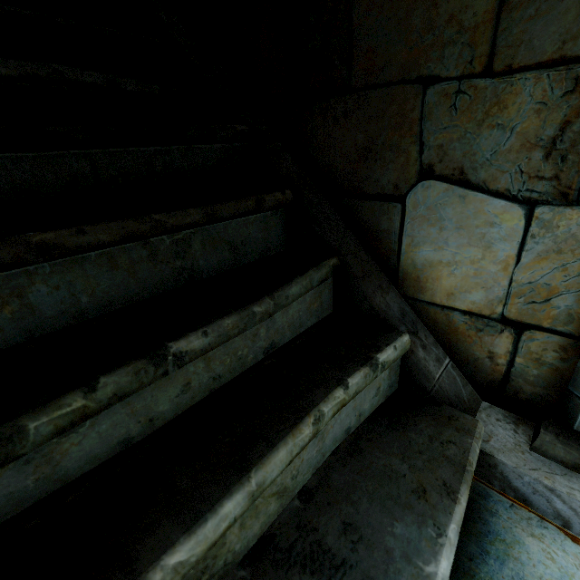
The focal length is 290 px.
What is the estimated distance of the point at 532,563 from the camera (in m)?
0.90

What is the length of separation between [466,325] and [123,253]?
1.40m

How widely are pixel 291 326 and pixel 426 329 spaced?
0.67 meters

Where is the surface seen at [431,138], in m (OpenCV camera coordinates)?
(0.57, -0.60, 1.16)

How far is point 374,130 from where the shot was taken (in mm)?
1299

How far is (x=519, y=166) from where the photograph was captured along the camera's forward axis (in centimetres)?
100

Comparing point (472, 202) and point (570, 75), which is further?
point (472, 202)

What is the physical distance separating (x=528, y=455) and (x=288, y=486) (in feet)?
2.99

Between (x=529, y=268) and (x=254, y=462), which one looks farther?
(x=529, y=268)

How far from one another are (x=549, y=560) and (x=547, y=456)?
307mm

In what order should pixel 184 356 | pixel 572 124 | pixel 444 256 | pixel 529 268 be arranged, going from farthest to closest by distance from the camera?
pixel 444 256 > pixel 529 268 > pixel 572 124 > pixel 184 356

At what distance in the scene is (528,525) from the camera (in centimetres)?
99

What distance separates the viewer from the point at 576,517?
3.09 ft

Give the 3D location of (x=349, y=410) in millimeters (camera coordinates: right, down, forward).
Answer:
(208, 424, 1016)

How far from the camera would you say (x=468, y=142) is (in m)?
1.08

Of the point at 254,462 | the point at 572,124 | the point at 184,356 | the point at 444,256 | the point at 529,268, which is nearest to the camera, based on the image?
the point at 254,462

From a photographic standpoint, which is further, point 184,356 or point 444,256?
point 444,256

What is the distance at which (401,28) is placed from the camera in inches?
43.5

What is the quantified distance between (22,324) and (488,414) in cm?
169

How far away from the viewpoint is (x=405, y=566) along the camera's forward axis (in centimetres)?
71

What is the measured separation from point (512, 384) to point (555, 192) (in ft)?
2.61

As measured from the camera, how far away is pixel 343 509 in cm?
84

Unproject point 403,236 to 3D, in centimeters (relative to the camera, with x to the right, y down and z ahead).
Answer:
(54, -25, 137)
